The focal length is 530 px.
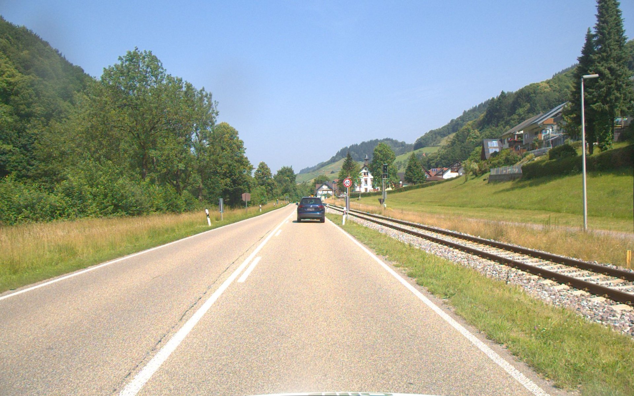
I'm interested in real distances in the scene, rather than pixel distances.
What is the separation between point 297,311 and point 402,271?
188 inches

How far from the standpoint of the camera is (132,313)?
7.27 meters

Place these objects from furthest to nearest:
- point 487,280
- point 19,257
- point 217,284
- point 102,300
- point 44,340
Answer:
1. point 19,257
2. point 487,280
3. point 217,284
4. point 102,300
5. point 44,340

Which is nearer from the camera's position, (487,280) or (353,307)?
(353,307)

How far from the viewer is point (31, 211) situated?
1428 inches

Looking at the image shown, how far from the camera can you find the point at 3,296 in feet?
29.1

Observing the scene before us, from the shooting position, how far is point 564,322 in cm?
677

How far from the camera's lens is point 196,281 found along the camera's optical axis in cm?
1007

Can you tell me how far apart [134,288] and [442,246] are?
13378 millimetres

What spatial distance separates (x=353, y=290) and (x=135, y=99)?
172ft

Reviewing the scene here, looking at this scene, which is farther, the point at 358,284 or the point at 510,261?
the point at 510,261

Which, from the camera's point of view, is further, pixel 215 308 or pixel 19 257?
pixel 19 257

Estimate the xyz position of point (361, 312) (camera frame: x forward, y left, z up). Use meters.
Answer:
(7.32, -0.54, -1.54)

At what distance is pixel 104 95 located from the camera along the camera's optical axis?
2264 inches

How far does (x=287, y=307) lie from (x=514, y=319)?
309 cm

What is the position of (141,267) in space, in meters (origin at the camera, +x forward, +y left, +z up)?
(12.50, 4.24, -1.63)

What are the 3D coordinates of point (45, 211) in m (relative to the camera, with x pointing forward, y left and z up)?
(37.39, 19.44, -1.12)

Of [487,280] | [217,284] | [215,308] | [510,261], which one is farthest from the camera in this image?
[510,261]

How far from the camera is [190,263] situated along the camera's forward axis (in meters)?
13.1

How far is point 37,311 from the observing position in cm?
751

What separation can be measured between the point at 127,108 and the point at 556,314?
54407mm

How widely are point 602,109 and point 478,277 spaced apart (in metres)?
52.0

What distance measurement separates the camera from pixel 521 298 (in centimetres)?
833
